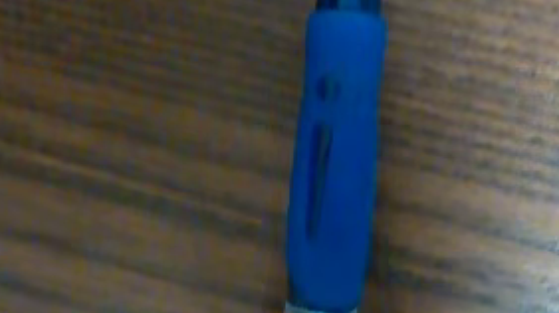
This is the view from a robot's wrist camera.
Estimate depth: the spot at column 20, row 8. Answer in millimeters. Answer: 105 mm.
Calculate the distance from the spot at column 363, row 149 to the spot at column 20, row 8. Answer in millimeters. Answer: 60 mm.
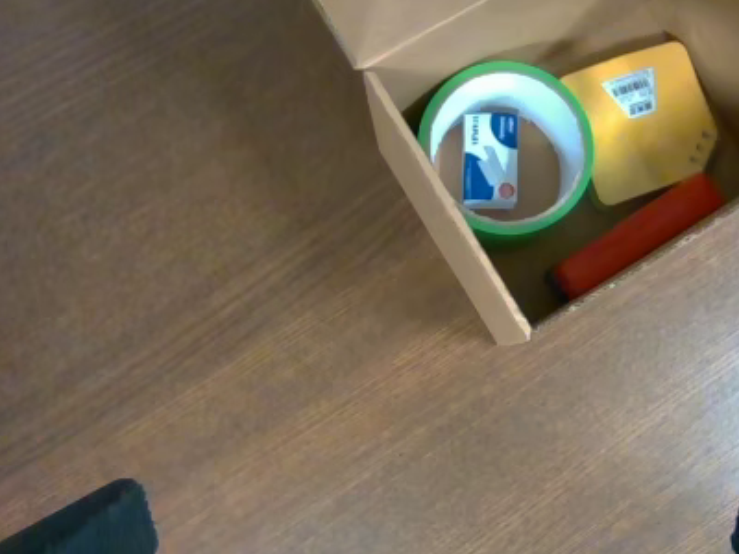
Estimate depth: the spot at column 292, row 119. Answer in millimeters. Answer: 364 mm.
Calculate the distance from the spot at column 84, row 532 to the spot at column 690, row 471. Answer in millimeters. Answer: 325 mm.
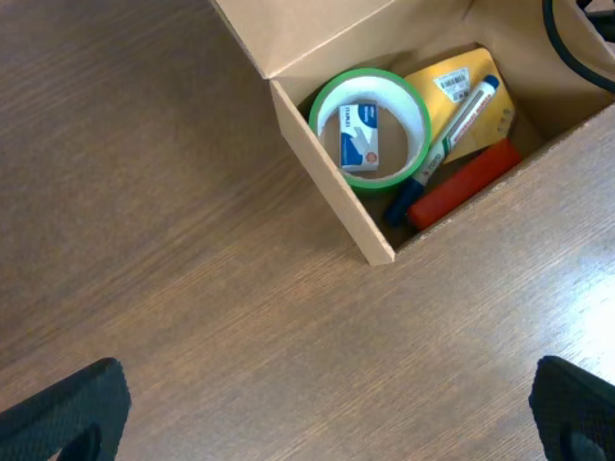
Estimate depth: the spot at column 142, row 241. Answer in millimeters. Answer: 348 mm.
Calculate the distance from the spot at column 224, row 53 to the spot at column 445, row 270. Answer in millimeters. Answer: 263 mm.
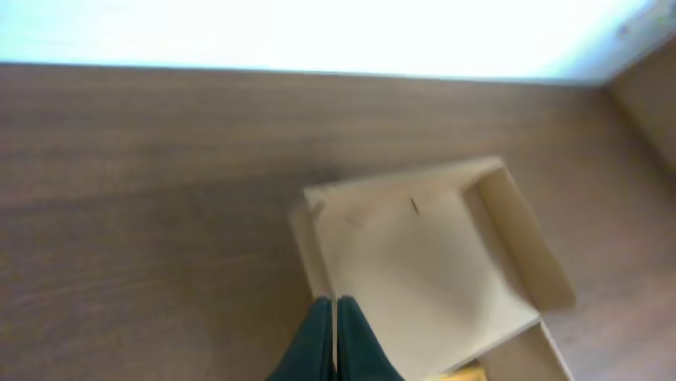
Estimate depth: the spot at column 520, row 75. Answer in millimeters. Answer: 678 mm.
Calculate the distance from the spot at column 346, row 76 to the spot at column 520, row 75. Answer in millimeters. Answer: 398 mm.
